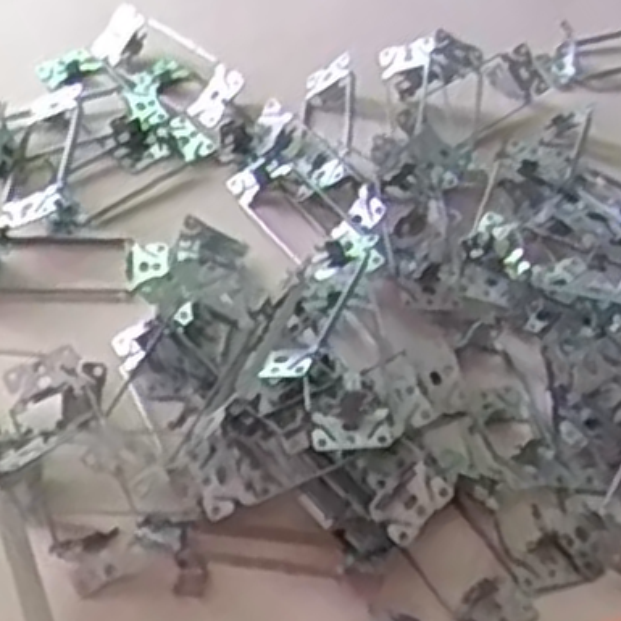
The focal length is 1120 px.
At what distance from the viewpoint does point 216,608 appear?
18.61 inches

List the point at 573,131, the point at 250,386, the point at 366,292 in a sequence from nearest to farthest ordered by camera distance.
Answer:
the point at 250,386, the point at 366,292, the point at 573,131

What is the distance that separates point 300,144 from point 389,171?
5.7cm

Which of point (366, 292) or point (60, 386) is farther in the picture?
point (366, 292)

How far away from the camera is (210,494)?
0.477 metres

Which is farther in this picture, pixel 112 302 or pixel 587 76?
pixel 587 76

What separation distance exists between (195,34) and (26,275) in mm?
211

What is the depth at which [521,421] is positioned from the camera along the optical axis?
0.530 meters

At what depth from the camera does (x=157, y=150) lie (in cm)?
62.8

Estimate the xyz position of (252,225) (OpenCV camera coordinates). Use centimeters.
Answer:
(-3.0, -4.5, 59.7)

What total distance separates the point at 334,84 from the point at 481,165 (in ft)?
0.356

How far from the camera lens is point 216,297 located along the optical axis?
508 millimetres

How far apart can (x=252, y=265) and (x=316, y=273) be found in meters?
0.035

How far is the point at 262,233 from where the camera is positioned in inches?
23.45

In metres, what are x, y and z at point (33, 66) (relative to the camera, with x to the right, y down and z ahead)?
(-0.164, -0.144, 0.678)

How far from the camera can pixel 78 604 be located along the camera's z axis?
18.43 inches

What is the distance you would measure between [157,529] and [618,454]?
21.0 cm

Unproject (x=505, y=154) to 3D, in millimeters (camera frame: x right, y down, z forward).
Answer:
(105, -84, 596)

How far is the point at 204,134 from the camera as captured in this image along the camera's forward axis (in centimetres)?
63.4

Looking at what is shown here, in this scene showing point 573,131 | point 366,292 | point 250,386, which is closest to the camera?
point 250,386

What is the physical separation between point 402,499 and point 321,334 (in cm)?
8.8

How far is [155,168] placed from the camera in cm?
62.3
